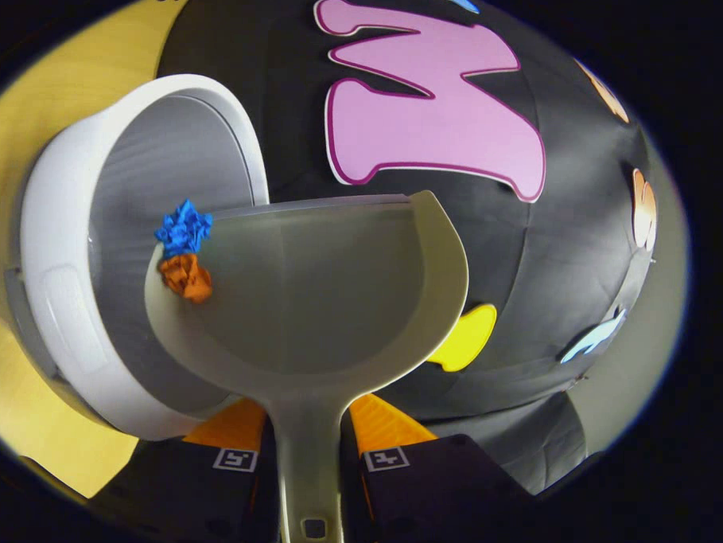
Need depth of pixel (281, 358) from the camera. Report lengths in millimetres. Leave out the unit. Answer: 152
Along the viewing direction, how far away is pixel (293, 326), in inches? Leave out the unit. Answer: 6.5
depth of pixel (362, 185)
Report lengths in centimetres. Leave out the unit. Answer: 30.9
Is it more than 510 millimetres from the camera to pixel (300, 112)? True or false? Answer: false
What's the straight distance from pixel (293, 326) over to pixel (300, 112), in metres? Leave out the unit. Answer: 0.290
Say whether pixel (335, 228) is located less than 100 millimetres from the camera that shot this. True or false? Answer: false
